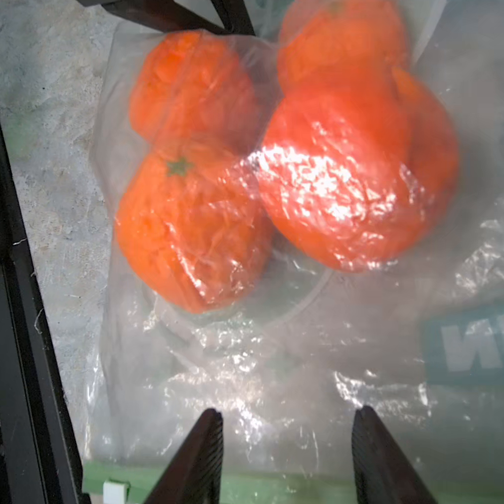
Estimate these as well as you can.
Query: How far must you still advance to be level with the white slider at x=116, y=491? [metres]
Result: Around 0.024 m.
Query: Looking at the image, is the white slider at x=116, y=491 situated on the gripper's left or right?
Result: Left.
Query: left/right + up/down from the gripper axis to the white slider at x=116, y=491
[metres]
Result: 0.075 m left, then 0.078 m down.
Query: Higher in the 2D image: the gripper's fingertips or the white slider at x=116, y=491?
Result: The gripper's fingertips.
